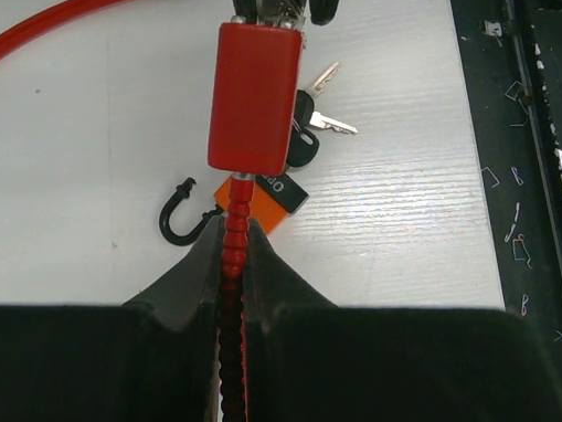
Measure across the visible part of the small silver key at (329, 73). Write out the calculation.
True size ≈ 3.0 cm
Edges: (309, 95), (341, 62)
Size in pixels = √((341 - 309)² + (95 - 62)²) = 46 px
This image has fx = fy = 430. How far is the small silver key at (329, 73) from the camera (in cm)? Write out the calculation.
Depth = focal length · true size / size in pixels = 430 · 3.0 / 46 = 28.0 cm
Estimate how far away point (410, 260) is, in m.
0.259
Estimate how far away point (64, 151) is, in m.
0.302
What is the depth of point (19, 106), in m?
0.314
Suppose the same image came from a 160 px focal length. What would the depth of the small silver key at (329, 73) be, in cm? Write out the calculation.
Depth = focal length · true size / size in pixels = 160 · 3.0 / 46 = 10.4 cm
